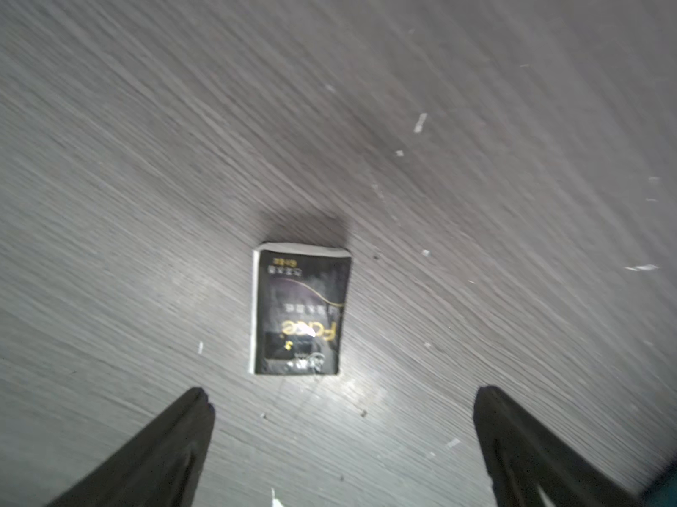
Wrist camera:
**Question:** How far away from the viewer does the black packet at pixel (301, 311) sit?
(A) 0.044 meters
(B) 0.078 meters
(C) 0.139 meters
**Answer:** C

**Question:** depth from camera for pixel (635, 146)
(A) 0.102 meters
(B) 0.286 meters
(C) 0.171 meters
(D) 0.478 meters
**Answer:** C

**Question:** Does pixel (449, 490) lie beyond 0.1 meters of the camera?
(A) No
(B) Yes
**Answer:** B

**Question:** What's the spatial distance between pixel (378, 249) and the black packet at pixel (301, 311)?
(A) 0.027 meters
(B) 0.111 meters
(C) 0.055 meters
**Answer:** C

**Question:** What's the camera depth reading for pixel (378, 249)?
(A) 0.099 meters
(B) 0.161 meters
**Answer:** B

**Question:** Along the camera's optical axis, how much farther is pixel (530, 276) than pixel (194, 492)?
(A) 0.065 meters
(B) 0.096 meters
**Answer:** B

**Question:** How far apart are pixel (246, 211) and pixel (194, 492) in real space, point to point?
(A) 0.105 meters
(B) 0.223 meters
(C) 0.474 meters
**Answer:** A

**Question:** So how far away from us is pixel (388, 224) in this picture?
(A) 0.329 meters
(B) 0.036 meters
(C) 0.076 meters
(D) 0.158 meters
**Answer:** D

